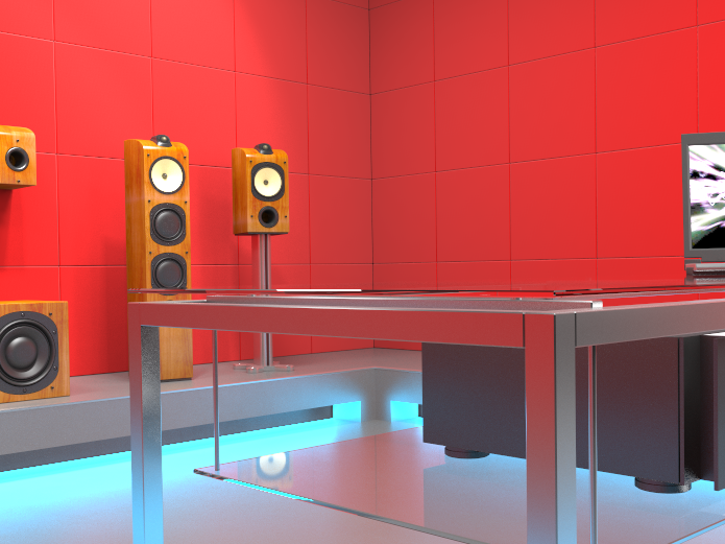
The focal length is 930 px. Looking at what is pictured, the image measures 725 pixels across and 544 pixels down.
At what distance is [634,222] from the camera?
170 inches

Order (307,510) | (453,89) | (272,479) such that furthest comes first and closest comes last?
(453,89), (307,510), (272,479)

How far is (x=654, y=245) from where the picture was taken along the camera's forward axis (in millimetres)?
4242

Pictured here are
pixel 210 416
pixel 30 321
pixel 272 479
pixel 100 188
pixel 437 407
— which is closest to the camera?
pixel 272 479

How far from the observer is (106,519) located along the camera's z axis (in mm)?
2640

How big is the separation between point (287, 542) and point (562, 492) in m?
1.89

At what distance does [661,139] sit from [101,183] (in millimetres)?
2558

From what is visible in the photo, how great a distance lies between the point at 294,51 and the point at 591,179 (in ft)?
5.81

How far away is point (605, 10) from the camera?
14.5 ft

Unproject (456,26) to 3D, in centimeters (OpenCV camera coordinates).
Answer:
(51, -132, 505)

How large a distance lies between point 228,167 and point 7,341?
1759 millimetres

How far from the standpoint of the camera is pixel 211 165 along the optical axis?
4.70 m

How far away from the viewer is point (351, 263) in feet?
17.7

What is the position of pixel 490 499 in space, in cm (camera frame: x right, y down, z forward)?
(13, 22, 90)

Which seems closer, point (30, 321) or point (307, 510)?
point (307, 510)

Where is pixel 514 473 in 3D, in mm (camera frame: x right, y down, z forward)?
(168, 222, 1019)

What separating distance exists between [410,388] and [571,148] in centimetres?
142

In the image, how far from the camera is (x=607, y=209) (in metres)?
4.41

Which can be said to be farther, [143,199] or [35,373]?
[143,199]

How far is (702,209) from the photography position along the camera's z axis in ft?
6.13

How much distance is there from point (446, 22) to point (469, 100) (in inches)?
18.6

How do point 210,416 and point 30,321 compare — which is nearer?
point 30,321

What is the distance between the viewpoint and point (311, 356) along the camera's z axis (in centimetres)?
499
